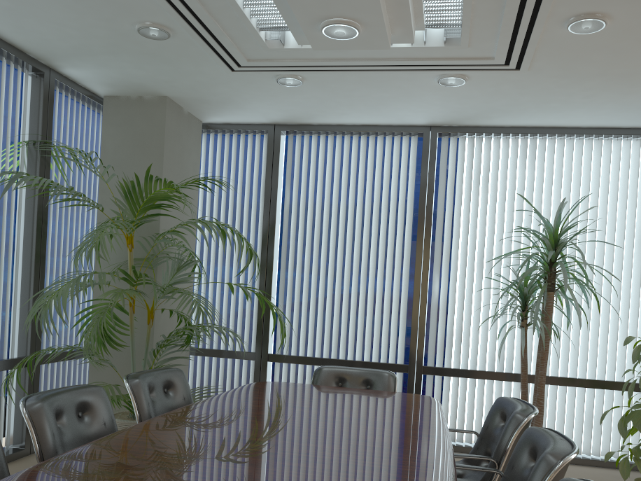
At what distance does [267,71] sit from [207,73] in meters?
0.50

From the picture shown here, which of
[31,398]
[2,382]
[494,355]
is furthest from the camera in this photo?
[494,355]

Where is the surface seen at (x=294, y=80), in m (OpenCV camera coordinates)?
(-0.20, -1.21, 4.85)

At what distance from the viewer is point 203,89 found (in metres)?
5.30

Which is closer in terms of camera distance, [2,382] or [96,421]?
[96,421]

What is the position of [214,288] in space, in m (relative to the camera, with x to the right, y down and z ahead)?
(-1.09, 0.49, 6.36)

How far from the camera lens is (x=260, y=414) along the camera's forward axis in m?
3.23

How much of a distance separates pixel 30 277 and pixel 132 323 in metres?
1.05

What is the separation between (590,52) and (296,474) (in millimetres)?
3290

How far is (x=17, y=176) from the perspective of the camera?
4.10 meters

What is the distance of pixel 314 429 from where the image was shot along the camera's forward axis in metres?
2.93

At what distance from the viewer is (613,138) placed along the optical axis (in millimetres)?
5708

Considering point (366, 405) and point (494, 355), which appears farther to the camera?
point (494, 355)

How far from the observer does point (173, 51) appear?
4506 millimetres

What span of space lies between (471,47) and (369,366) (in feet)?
9.99

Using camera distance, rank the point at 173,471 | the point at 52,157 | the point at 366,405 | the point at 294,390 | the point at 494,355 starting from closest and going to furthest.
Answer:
the point at 173,471 < the point at 366,405 < the point at 294,390 < the point at 52,157 < the point at 494,355

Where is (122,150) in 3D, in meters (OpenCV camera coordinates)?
(-1.75, -0.79, 5.59)

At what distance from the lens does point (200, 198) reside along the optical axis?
6436 mm

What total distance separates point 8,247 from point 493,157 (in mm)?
4248

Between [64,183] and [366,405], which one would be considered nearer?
[366,405]

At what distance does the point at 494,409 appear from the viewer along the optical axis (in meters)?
3.61

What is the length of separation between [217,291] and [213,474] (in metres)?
4.24

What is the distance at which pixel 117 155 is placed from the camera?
5.59 meters
